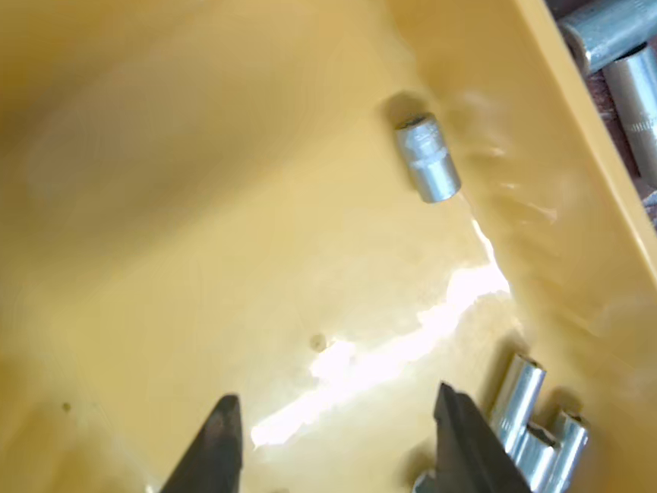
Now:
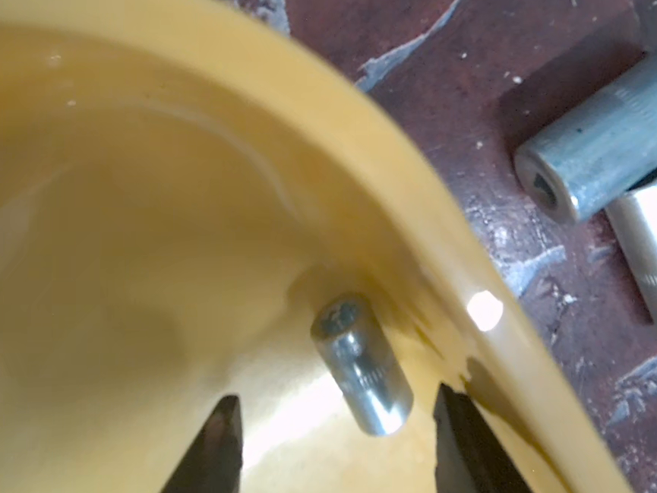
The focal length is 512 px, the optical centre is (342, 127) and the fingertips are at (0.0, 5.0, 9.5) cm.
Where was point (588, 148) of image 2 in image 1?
[597, 20]
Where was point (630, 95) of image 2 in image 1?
out of view
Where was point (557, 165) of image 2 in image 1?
[577, 28]
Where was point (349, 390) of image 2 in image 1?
[418, 167]
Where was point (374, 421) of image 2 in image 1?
[436, 186]
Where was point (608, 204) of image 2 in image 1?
[608, 65]
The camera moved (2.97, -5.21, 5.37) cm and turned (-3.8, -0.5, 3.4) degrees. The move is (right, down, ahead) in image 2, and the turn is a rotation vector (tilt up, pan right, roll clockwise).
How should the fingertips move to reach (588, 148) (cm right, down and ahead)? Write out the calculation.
In image 1: (597, 20)
Lens distortion: small
Corrected for the turn = (597, 20) rotated by (3.8, 0.5, -3.4) degrees = (599, -32)
Parallax in y = -32 - 148 = -180 px
Pixels from centre = -32 - 127 = -159 px
Depth = (focal length * move down - pixels from centre * move ahead) / parallax = (512 * (-5.21) - (-159) * 5.37) / (-180) = (-2667.52 - (-853.83)) / (-180) = -1813.69 / (-180) = 10.1 cm
Right of the camera = (x - centre x) * depth / focal length = (588 - 342) * 10.1 / 512 = 4.9 cm
Down from the camera = (y - centre y) * depth / focal length = (148 - 127) * 10.1 / 512 = 0.4 cm
Offset = (right, down, depth) - fingertips = (4.9, 0.4, 10.1) - (0.0, 5.0, 9.5) = (4.9, -4.6, 0.6) cm
Between the fingers? no
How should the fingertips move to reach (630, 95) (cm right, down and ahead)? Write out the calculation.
In image 1: out of view, so can't triangulate
Estimated depth: about 11.0 cm
Right of the camera = (x - centre x) * depth / focal length = (630 - 342) * 11.0 / 512 = 6.2 cm
Down from the camera = (y - centre y) * depth / focal length = (95 - 127) * 11.0 / 512 = -0.7 cm
Offset = (right, down, depth) - fingertips = (6.2, -0.7, 11.0) - (0.0, 5.0, 9.5) = (6.2, -5.7, 1.5) cm
Between the fingers? no
